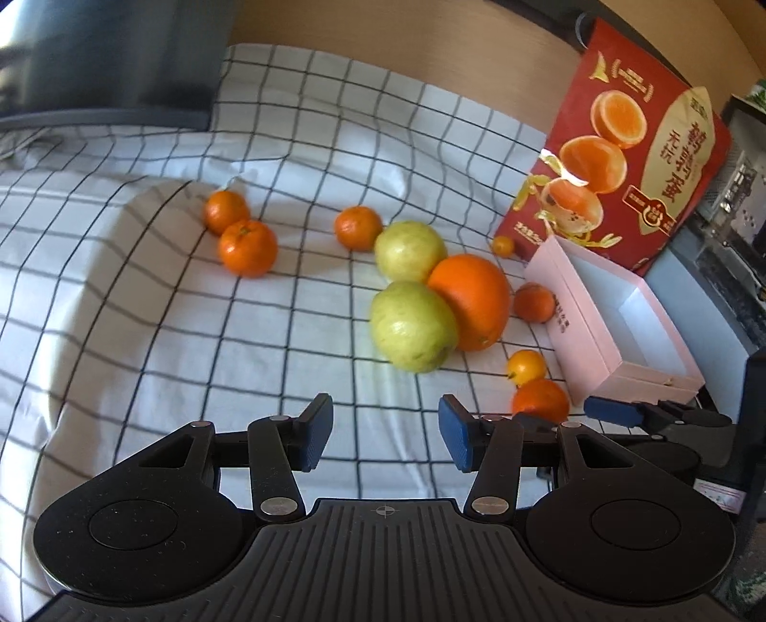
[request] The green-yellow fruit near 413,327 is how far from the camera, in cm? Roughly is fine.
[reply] 23 centimetres
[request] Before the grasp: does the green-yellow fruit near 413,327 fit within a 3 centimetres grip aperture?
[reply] No
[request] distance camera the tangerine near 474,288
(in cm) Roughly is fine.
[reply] 26 centimetres
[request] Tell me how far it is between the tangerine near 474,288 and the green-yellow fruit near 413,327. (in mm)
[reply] 66 millimetres
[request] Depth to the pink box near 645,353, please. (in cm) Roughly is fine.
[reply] 40 centimetres
